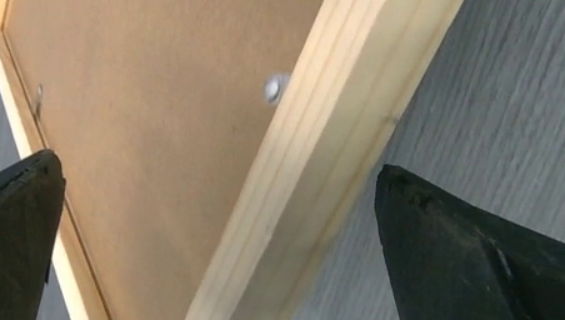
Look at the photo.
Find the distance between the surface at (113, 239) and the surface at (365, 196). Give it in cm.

12.5 centimeters

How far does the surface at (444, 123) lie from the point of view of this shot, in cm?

24.5 centimeters

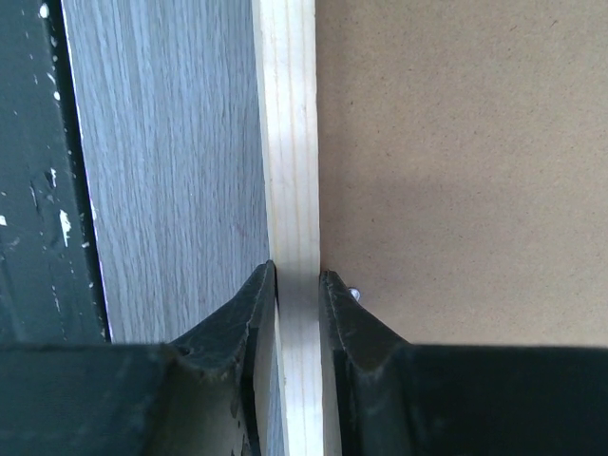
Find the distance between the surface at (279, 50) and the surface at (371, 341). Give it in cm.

8.3 centimeters

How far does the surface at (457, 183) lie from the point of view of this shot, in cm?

16.4 centimeters

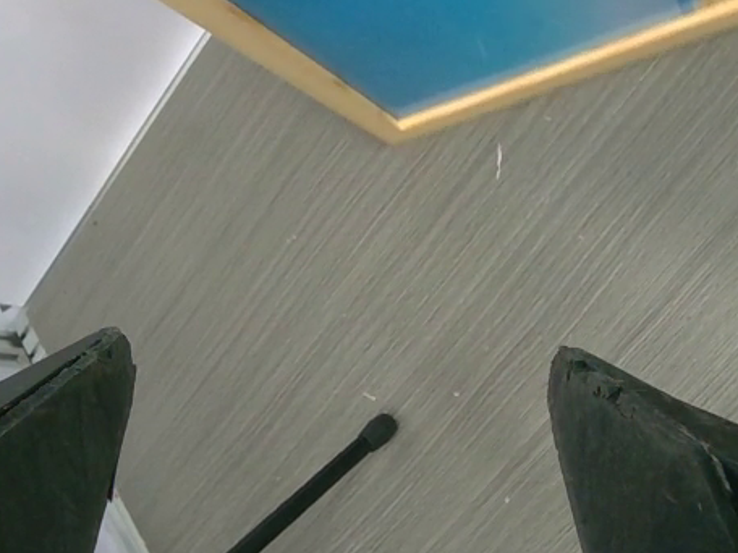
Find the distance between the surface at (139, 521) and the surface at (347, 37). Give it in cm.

43.9 centimeters

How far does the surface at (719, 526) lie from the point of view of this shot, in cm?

8.2 centimeters

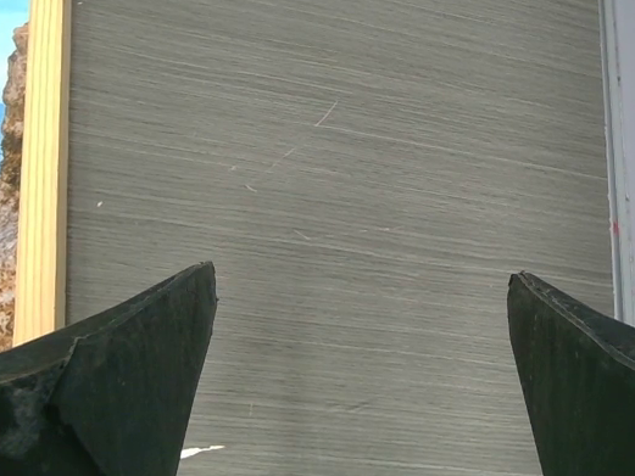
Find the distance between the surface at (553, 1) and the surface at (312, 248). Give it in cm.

32.6 centimeters

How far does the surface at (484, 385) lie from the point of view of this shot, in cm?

35.3 centimeters

